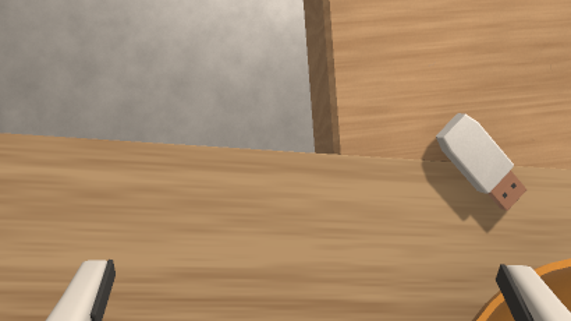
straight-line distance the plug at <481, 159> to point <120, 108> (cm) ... 90
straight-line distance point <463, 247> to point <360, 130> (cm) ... 6
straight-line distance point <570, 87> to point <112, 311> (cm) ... 20
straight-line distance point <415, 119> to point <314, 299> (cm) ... 8
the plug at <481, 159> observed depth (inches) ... 8
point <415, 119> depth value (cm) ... 21
